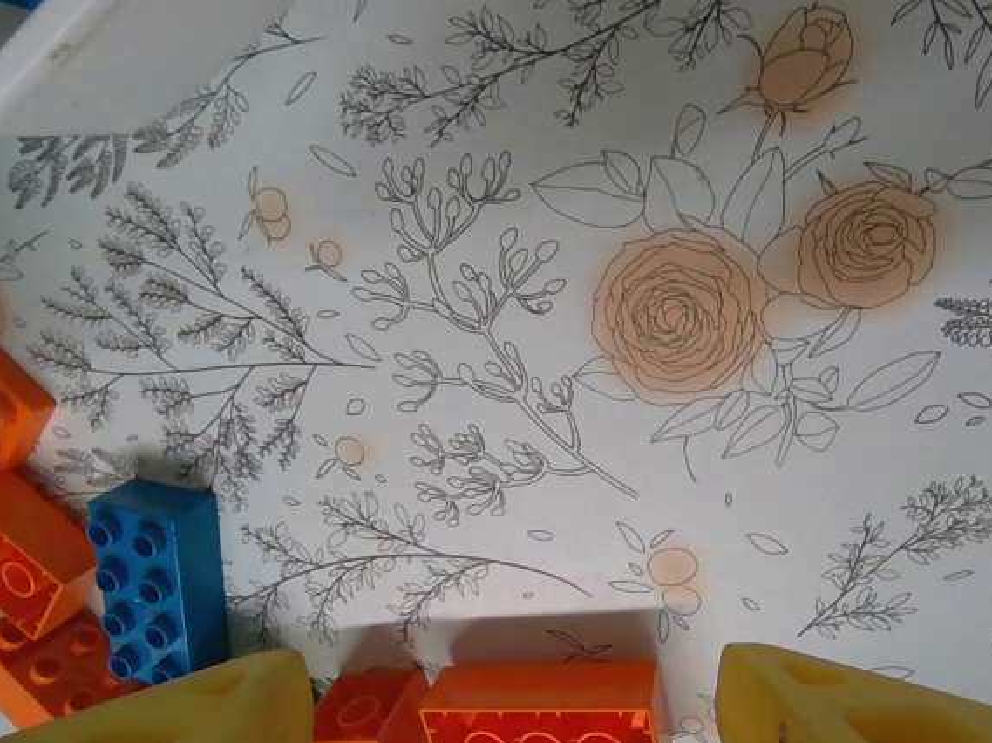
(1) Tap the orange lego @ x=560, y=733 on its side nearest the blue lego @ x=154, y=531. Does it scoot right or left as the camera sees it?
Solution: Right.
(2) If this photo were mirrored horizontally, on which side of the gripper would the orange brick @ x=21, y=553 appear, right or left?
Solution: Right.
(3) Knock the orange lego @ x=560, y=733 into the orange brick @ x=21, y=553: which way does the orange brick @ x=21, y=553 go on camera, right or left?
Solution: Left.
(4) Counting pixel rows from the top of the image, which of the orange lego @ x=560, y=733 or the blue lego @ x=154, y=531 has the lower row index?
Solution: The blue lego.
